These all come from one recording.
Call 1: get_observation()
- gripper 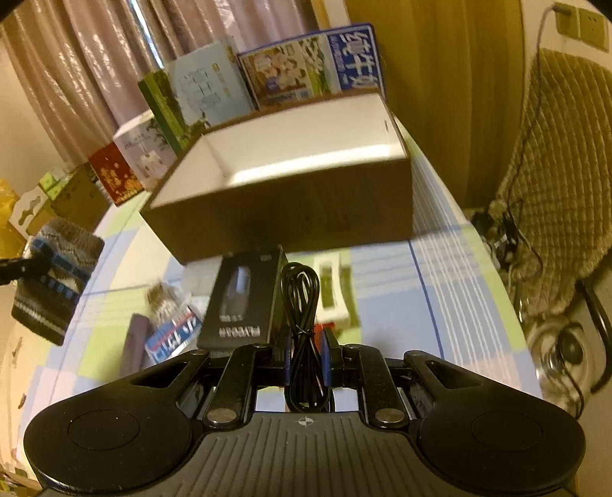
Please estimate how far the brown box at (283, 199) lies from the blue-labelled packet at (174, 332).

19.5 cm

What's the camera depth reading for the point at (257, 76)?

49.7 cm

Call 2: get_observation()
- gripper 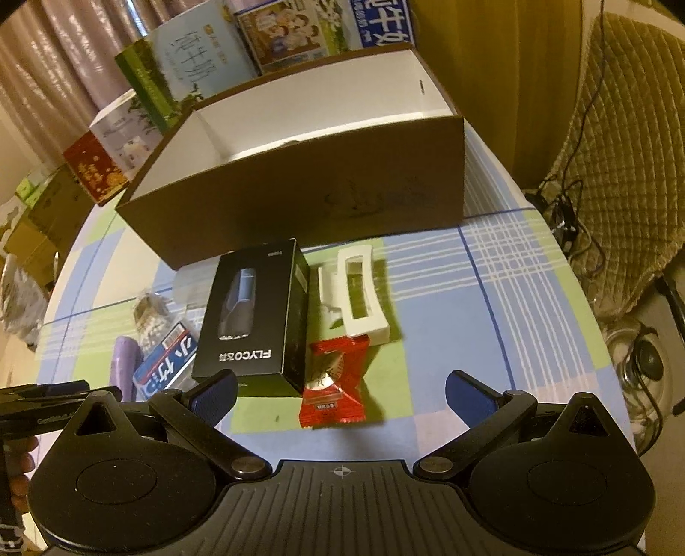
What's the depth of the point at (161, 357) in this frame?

26.0 cm

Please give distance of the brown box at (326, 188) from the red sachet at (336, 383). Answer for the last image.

15.5 cm

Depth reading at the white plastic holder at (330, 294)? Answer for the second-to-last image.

28.9 cm

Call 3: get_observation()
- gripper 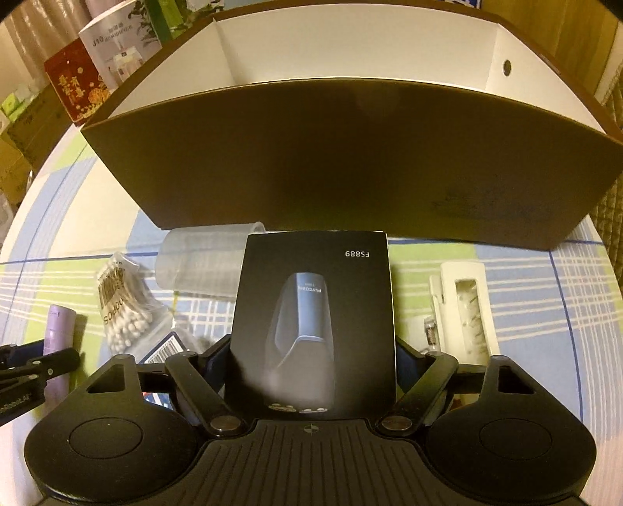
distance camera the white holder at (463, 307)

15.2 cm

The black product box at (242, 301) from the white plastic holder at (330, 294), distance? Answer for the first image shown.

9.0 cm

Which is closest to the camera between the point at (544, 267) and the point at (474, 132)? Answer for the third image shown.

the point at (474, 132)

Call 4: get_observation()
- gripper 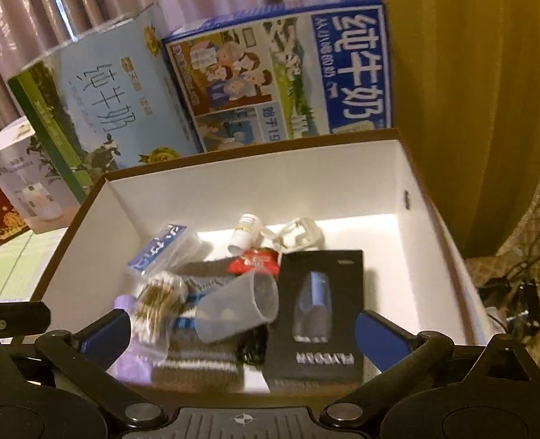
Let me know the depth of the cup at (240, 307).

27.8 cm

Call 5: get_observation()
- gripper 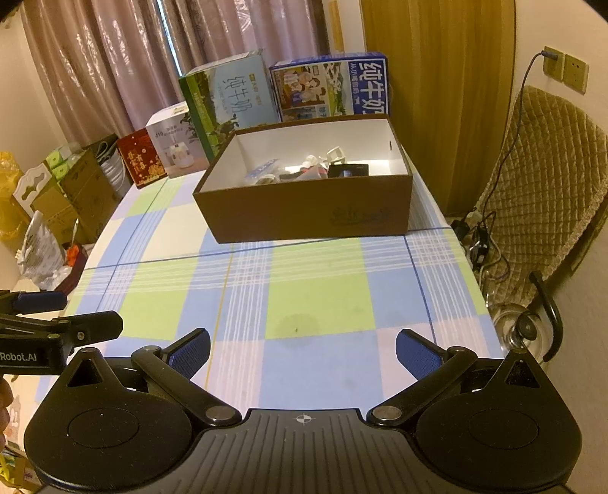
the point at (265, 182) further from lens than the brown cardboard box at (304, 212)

yep

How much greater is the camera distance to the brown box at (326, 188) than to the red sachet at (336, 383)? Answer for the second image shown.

4.8 cm

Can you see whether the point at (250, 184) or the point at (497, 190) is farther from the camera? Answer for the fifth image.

the point at (497, 190)

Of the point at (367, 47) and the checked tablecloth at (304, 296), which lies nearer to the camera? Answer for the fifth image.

the checked tablecloth at (304, 296)

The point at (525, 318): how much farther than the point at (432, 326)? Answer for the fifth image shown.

6.6 cm

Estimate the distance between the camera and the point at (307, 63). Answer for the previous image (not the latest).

39.9 cm

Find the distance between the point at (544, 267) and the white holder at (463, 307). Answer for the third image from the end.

10.1 cm

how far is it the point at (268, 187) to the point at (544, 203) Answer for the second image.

60.7 cm

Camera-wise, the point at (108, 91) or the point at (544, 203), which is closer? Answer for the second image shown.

the point at (544, 203)

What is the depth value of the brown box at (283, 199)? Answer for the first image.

30.1 cm

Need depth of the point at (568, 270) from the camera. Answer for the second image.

23.4 cm

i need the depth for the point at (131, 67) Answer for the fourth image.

35.6 cm

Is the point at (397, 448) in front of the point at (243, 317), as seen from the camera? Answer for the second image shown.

yep

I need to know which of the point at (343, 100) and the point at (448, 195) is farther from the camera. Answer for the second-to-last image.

the point at (448, 195)

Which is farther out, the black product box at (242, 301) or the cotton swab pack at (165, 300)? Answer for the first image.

the cotton swab pack

